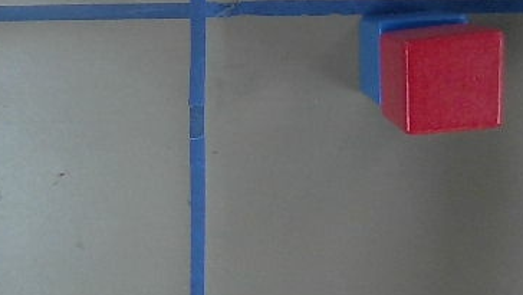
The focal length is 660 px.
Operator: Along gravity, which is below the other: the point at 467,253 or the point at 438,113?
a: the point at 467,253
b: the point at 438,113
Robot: a
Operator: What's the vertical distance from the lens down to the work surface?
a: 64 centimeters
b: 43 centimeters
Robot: b
